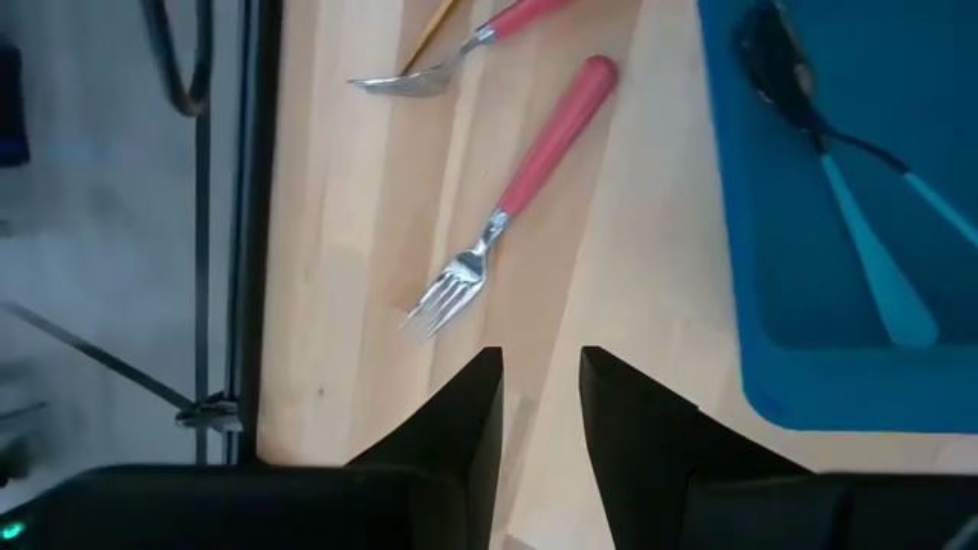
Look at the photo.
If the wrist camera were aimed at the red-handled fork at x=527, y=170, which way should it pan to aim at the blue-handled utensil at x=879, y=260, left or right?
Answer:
right
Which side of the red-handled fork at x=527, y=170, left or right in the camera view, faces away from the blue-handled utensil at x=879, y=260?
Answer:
left
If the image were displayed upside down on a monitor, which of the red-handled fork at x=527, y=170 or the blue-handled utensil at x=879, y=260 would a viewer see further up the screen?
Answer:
the blue-handled utensil
